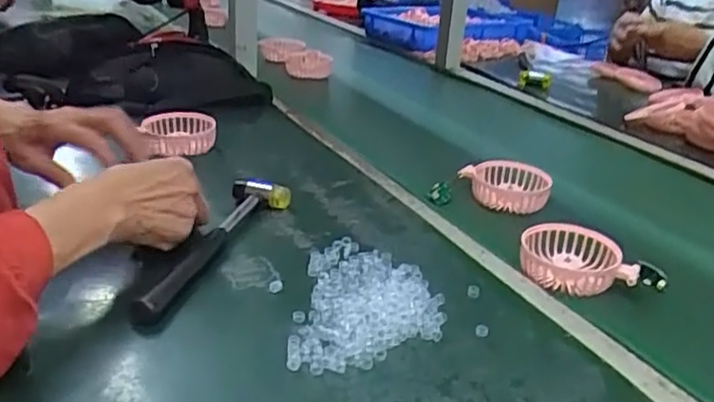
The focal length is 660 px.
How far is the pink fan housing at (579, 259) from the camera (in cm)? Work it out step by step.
Edge pixels: (519, 248), (639, 275)
True span ~ 11.6 cm
Apparent span = sqrt((639 - 519)**2 + (275 - 248)**2) = 123 px
Depth = focal length * true span / apparent span = 660 * 11.6 / 123 = 62.2 cm
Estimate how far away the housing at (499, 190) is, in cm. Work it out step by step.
Edge pixels: (457, 173), (551, 189)
True span ~ 11.3 cm
Apparent span = sqrt((551 - 457)**2 + (189 - 173)**2) = 95 px
Depth = focal length * true span / apparent span = 660 * 11.3 / 95 = 78.5 cm
